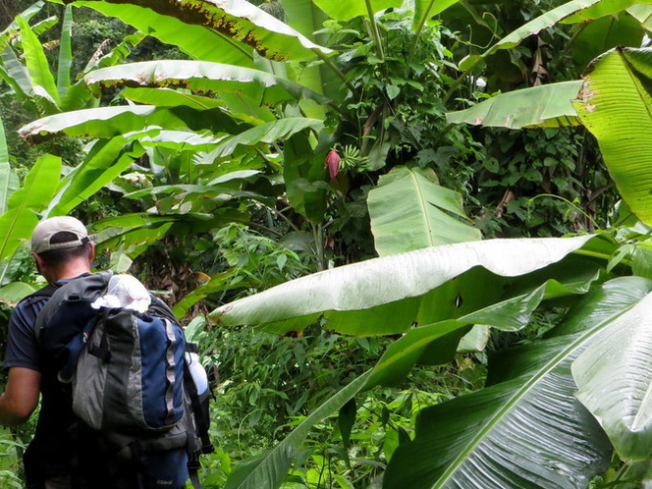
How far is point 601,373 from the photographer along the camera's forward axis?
5.39 ft

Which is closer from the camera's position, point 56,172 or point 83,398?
point 83,398

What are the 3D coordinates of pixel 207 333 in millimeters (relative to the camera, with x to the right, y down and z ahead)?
(-717, 538, 4545)

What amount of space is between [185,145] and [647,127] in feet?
14.1

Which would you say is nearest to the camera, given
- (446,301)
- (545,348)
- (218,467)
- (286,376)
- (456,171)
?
(545,348)

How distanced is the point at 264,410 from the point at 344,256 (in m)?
1.24

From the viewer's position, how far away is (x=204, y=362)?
4.64 metres

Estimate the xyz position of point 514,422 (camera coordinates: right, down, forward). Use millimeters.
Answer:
(471, 447, 1874)

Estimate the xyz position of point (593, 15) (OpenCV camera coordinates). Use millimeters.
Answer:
(1596, -1368, 4457)

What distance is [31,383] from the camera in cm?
253

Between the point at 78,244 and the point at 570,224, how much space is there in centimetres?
375

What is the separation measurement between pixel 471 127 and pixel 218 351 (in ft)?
8.84

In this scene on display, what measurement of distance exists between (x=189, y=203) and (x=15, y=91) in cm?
365

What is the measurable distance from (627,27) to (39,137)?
4.33 m

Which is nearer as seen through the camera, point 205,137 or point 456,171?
point 456,171

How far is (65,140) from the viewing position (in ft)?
31.1

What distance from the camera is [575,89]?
14.5 ft

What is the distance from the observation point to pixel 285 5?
552cm

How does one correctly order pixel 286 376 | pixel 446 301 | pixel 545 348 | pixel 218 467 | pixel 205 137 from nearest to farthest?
pixel 545 348
pixel 446 301
pixel 218 467
pixel 286 376
pixel 205 137

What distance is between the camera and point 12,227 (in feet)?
16.0

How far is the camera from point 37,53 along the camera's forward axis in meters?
7.69

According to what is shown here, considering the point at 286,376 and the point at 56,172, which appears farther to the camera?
the point at 56,172

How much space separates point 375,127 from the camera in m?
4.86
